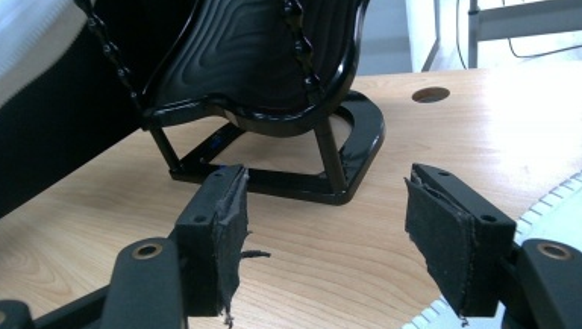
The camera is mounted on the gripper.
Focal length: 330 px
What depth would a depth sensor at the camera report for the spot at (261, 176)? roughly 383 mm
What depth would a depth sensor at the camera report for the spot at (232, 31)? roughly 400 mm
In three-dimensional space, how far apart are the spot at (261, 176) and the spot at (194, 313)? roughly 307 mm
